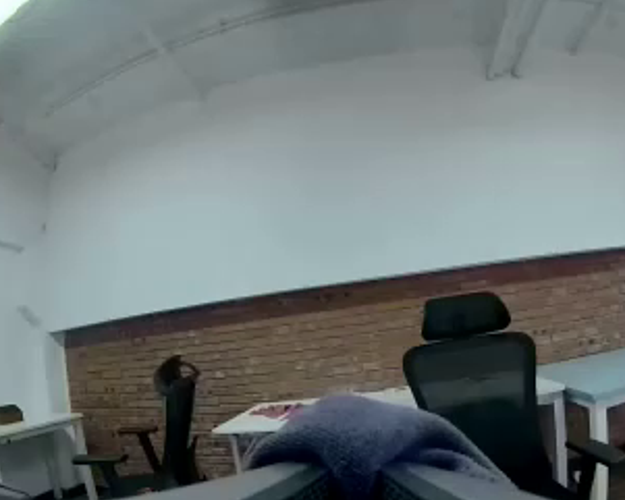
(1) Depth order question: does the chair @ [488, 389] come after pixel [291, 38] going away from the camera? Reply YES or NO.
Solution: NO
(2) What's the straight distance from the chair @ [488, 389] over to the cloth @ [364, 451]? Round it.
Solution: Somewhere around 1.1 metres.
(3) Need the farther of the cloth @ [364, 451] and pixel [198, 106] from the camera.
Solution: Pixel [198, 106] is the more distant one.
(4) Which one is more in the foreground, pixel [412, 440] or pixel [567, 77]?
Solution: That's pixel [412, 440].
